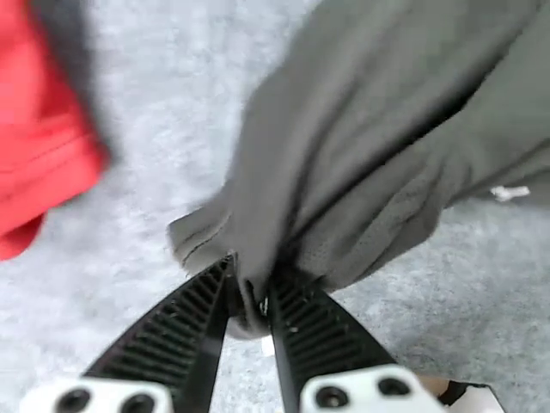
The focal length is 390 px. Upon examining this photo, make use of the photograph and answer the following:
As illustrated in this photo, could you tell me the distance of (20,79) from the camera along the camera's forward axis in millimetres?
125

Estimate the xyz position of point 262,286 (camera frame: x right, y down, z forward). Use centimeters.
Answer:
(-0.1, 2.5, 11.8)

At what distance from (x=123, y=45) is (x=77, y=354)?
0.146 metres

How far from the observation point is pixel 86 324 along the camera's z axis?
18.5cm

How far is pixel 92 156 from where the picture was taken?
14.3 cm

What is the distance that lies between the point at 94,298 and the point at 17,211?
60 mm

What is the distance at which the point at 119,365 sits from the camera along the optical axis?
81 mm

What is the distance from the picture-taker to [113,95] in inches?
5.78

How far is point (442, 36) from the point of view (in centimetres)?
11.9

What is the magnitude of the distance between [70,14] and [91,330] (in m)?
0.136

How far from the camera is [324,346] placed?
8.8cm

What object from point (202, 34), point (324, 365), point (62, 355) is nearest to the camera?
point (324, 365)

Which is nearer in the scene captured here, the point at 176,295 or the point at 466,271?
the point at 176,295

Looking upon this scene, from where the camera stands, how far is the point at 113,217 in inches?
6.44

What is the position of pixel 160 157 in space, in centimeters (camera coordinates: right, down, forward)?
(-4.1, -1.8, 15.3)

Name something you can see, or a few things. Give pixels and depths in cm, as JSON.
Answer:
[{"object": "red shirt", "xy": [44, 129], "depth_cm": 13.4}]

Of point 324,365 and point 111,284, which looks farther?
point 111,284

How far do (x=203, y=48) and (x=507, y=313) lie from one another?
16.3cm
